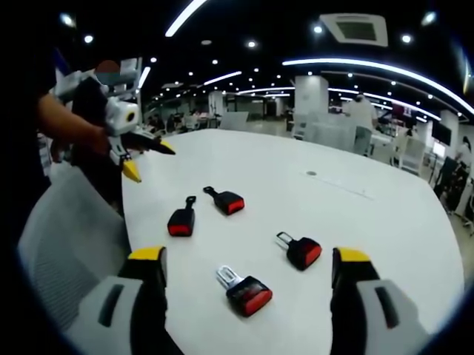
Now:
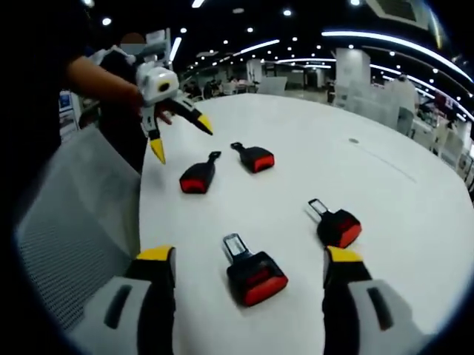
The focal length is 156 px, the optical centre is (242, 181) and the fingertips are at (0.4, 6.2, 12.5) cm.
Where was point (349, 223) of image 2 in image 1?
[310, 247]
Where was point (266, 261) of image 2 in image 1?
[253, 282]
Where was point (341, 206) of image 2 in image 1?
[303, 235]
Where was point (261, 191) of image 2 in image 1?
[236, 231]
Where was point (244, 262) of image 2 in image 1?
[237, 286]
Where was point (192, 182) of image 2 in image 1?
[179, 227]
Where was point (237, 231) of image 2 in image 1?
[226, 265]
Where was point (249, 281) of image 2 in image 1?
[244, 297]
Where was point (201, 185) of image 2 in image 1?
[187, 229]
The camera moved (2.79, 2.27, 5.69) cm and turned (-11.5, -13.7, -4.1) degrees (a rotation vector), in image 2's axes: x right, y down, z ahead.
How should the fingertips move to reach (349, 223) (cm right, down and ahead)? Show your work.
In image 1: (310, 247)
Lens distortion: too large to triangulate
Depth by eye ≈ 15.2 cm
Right of the camera ≈ 12.9 cm
Down from the camera ≈ 5.2 cm
Offset = (right, down, depth) − fingertips = (12.9, 5.2, 15.2) − (0.4, 6.2, 12.5) = (12.5, -1.0, 2.7) cm
Between the fingers? no
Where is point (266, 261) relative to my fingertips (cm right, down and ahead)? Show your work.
In image 1: (253, 282)
Lens distortion: too large to triangulate
Depth by eye ≈ 13.4 cm
Right of the camera ≈ 2.3 cm
Down from the camera ≈ 7.7 cm
Offset = (right, down, depth) − fingertips = (2.3, 7.7, 13.4) − (0.4, 6.2, 12.5) = (1.9, 1.5, 0.9) cm
Between the fingers? maybe
